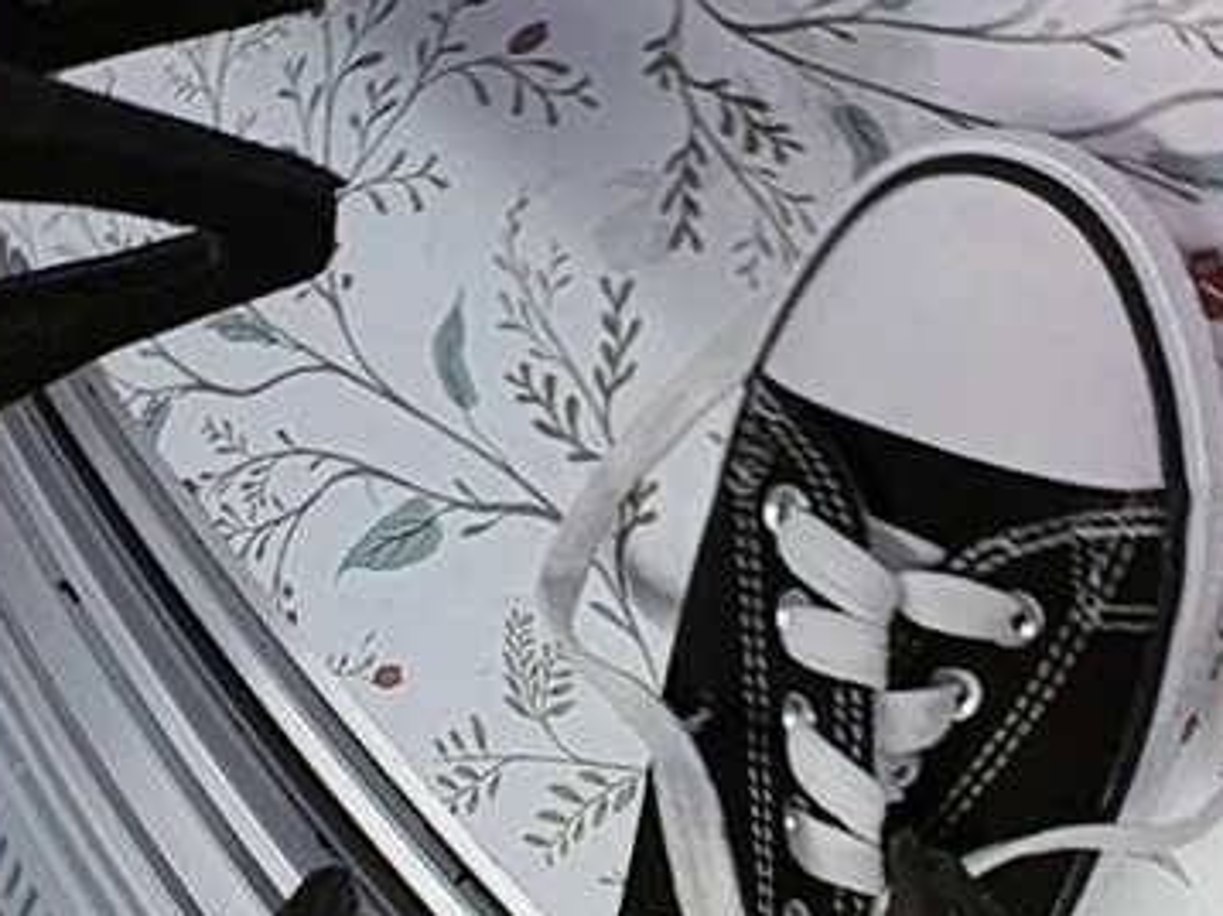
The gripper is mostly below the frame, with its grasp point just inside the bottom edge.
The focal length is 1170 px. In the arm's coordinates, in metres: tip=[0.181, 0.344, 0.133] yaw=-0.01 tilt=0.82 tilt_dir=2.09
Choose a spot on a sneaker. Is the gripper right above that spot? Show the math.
Sneaker: pixel (947, 613)
Going straight down, the gripper lands at: (892, 774)
Error right in the picture ≈ 0.008 m
Error up in the picture ≈ 0.024 m
Picture right, in the arm's axes = (cos(yaw), sin(yaw)) = (cos(-0.01), sin(-0.01)) = (1.000, -0.010)
Picture up, in the arm's axes = (-sin(yaw), cos(yaw)) = (0.010, 1.000)
Move = error right × picture right + error up × picture up = 0.008 × (1.000, -0.010) + 0.024 × (0.010, 1.000) = (0.008, 0.024) m
New position = tip + move = (0.181, 0.344) + (0.008, 0.024) = (0.189, 0.368) m
Distance to move = √(0.008² + 0.024²) = 0.025 m
Lined up (within 0.02 m)? 0.025 ≥ 0.02, so no
